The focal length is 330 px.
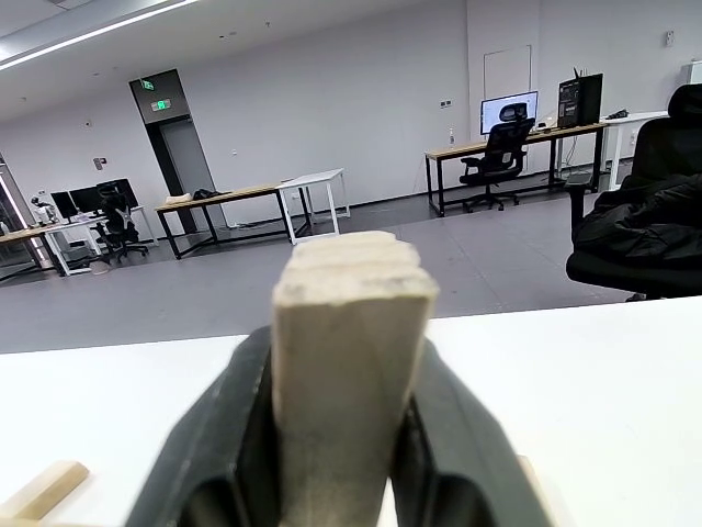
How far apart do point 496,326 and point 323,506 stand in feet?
1.111

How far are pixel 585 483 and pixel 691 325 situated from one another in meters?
0.217

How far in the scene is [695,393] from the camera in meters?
0.249

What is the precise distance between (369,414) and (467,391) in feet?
0.066

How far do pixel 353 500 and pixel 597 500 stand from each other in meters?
0.220

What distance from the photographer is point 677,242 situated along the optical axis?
90.7 centimetres

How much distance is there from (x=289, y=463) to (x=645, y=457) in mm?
271

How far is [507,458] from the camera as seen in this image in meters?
0.054

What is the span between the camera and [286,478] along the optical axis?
6.6cm

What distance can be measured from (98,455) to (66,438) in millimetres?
61

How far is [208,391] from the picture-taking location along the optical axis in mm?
64

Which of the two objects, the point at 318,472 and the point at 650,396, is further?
the point at 650,396

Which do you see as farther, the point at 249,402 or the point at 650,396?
the point at 650,396

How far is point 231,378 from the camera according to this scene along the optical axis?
0.214ft

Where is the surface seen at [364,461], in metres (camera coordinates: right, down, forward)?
(0.003, 0.034, 0.065)

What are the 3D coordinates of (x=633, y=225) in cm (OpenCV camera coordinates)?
(82.7, -18.2, 96.2)

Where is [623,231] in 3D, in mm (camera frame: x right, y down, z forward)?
(780, -163, 941)

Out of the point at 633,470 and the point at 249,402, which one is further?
the point at 633,470

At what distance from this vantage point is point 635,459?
21.8 cm

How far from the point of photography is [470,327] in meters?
0.370

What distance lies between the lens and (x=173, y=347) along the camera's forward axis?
45.0cm
